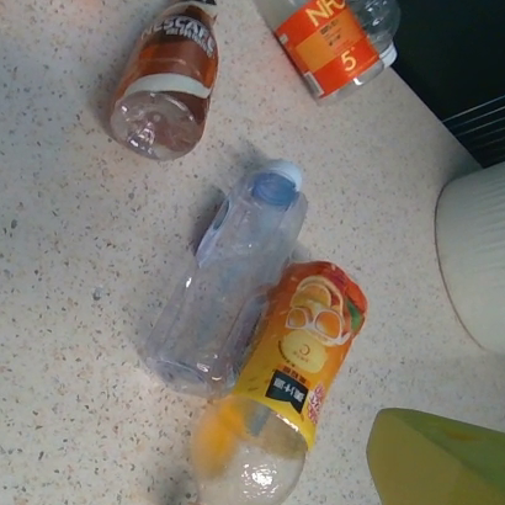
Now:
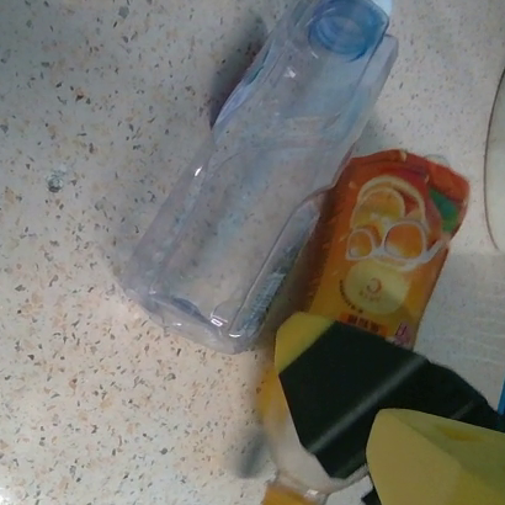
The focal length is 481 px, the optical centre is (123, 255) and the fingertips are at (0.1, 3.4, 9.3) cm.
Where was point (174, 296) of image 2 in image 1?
[179, 363]
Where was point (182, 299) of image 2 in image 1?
[185, 365]
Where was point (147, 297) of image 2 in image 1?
[162, 368]
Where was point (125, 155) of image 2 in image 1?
[139, 277]
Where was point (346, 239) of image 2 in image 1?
[286, 313]
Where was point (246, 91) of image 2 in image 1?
[217, 232]
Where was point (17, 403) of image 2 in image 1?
[79, 439]
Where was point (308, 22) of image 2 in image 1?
[251, 188]
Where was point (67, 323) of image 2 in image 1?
[109, 385]
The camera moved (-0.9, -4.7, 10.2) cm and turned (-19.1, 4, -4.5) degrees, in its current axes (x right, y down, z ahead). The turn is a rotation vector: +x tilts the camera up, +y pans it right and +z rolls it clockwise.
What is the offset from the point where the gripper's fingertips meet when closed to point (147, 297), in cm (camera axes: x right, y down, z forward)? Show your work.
In image 1: (162, 368)
Lens distortion: small
Corrected for the turn = (162, 368) rotated by (19.1, -4, 4.5) degrees = (125, 207)
Parallax in y = 207 - 297 = -90 px
Pixels from centre = 207 - 255 = -48 px
Depth = (focal length * move down - pixels from centre * move ahead) / parallax = (481 * (-4.7) - (-48) * 10.2) / (-90) = (-2260.7 - (-489.6)) / (-90) = -1771.1 / (-90) = 19.7 cm
Right of the camera = (x - centre x) * depth / focal length = (147 - 123) * 19.7 / 481 = 1.0 cm
Down from the camera = (y - centre y) * depth / focal length = (297 - 255) * 19.7 / 481 = 1.7 cm
From the fingertips = (right, down, depth) - fingertips = (1.0, 1.7, 19.7) - (0.1, 3.4, 9.3) = (0.9, -1.7, 10.4) cm
Would closing now pinch that exact spot? no
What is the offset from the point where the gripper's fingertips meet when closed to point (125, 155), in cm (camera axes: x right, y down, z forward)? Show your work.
In image 1: (139, 277)
Lens distortion: small
Corrected for the turn = (139, 277) rotated by (19.1, -4, 4.5) degrees = (110, 113)
Parallax in y = 113 - 155 = -42 px
Pixels from centre = 113 - 255 = -142 px
Depth = (focal length * move down - pixels from centre * move ahead) / parallax = (481 * (-4.7) - (-142) * 10.2) / (-42) = (-2260.7 - (-1448.4)) / (-42) = -812.3 / (-42) = 19.3 cm
Right of the camera = (x - centre x) * depth / focal length = (125 - 123) * 19.3 / 481 = 0.1 cm
Down from the camera = (y - centre y) * depth / focal length = (155 - 255) * 19.3 / 481 = -4.0 cm
From the fingertips = (right, down, depth) - fingertips = (0.1, -4.0, 19.3) - (0.1, 3.4, 9.3) = (0.0, -7.4, 10.0) cm
Would closing now pinch that exact spot? no
